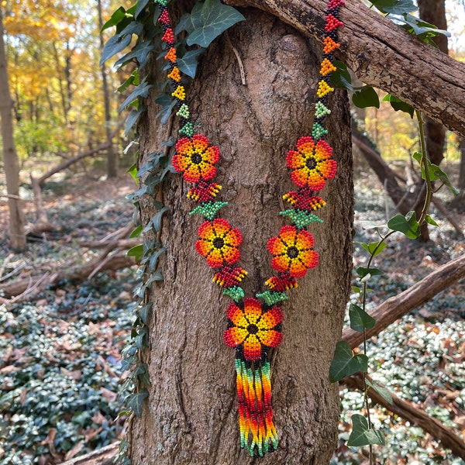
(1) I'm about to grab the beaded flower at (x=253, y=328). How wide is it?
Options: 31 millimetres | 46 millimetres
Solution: 46 millimetres
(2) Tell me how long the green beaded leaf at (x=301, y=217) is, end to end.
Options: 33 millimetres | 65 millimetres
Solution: 33 millimetres
